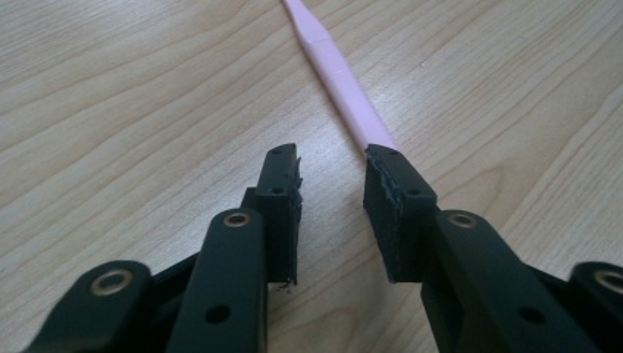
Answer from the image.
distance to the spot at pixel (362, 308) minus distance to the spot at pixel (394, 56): -4 centimeters
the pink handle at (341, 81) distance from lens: 13 centimeters
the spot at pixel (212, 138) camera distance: 12 centimeters
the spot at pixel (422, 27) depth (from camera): 15 centimeters
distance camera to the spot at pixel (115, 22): 14 centimeters
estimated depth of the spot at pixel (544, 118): 14 centimeters
